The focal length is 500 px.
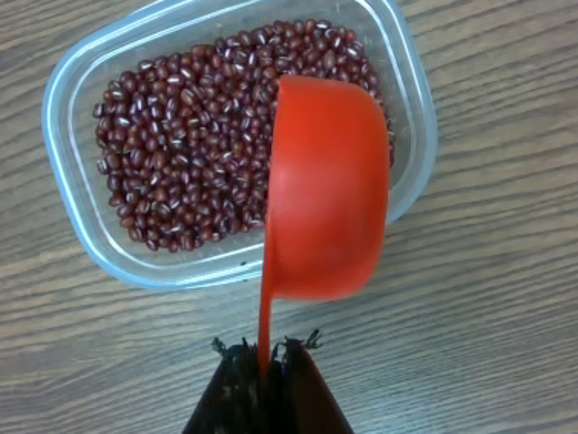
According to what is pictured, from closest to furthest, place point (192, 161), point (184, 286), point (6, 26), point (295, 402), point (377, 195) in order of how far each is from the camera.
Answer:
point (295, 402)
point (377, 195)
point (184, 286)
point (192, 161)
point (6, 26)

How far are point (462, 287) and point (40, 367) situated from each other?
0.250 m

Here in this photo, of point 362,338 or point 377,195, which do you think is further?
point 362,338

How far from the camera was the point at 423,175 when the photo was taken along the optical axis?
0.656 feet

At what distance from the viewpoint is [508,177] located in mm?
270

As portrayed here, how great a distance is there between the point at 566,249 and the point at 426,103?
0.137 meters

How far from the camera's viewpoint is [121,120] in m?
0.227

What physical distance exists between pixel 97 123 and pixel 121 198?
37mm

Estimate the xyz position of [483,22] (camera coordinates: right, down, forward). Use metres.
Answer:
(0.104, -0.104, 0.260)

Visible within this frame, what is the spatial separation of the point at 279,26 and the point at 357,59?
0.039 meters

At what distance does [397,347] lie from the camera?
0.935 ft

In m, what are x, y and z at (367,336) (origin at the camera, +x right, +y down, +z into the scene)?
(0.044, 0.067, 0.285)

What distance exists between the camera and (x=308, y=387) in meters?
0.076

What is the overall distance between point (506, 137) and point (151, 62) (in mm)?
188

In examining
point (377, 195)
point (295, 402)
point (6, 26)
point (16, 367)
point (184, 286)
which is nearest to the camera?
point (295, 402)

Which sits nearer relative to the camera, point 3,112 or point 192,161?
point 192,161

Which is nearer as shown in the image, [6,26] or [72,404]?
[6,26]

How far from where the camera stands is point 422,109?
7.82 inches

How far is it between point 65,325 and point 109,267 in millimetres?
109

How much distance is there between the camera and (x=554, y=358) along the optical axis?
28.1 centimetres

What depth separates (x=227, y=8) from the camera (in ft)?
0.667

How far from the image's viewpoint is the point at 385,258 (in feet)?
0.915

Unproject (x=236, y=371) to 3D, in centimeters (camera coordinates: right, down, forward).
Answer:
(-0.8, 2.5, 8.0)
